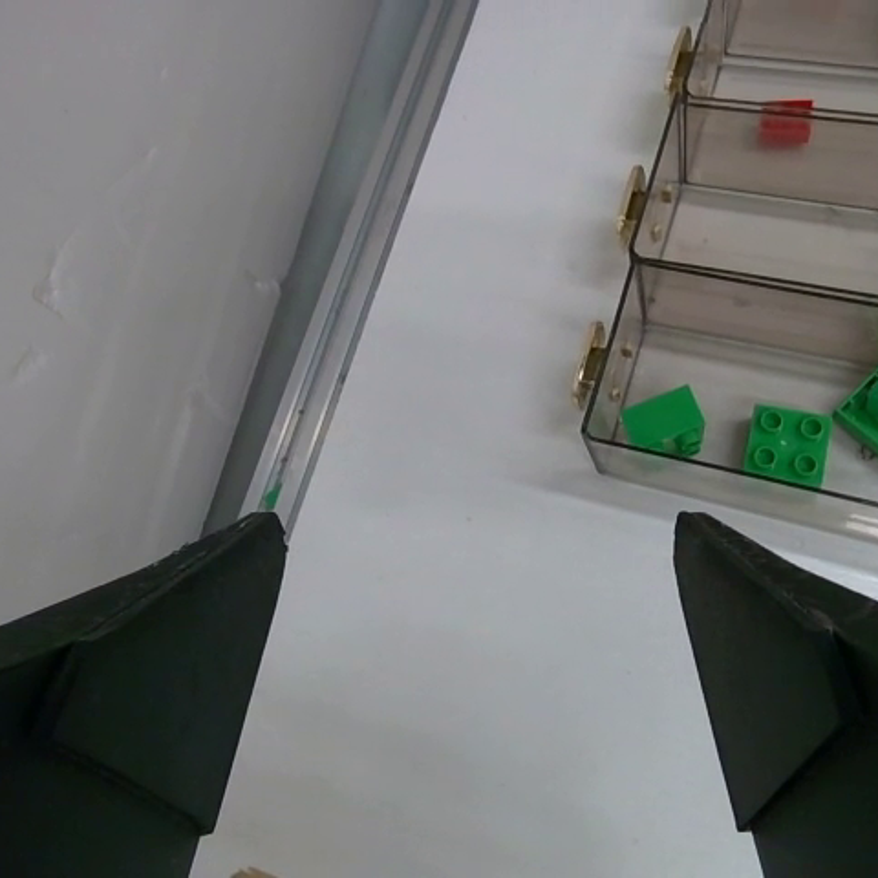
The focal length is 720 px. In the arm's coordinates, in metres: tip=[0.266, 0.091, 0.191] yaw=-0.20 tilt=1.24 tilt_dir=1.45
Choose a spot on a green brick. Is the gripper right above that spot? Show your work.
Green brick: pixel (785, 438)
Going straight down, the gripper lands at: (579, 621)
Gap right in the image: about 0.092 m
Gap up in the image: about 0.070 m
Image right, in the arm's axes = (cos(yaw), sin(yaw)) = (cos(-0.20), sin(-0.20)) = (0.980, -0.199)
Image up, in the arm's axes = (-sin(yaw), cos(yaw)) = (0.199, 0.980)
Move = gap right * image right + gap up * image up = 0.092 * (0.980, -0.199) + 0.070 * (0.199, 0.980) = (0.104, 0.050) m
New position = tip + move = (0.266, 0.091) + (0.104, 0.050) = (0.370, 0.141) m
Length of the move = sqrt(0.104^2 + 0.050^2) = 0.115 m
Lined up (within 0.02 m)? 0.115 >= 0.02, so no
